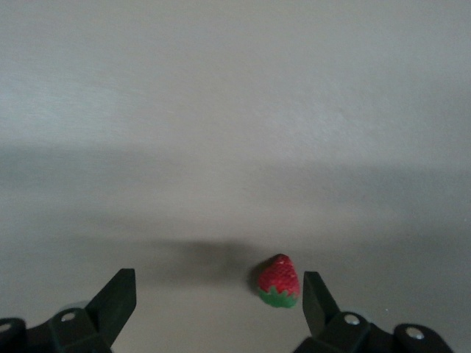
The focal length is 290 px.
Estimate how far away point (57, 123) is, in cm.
19.9
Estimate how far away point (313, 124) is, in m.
0.213
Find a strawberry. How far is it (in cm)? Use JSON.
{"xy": [278, 283], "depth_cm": 20.3}
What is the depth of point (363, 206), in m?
0.225
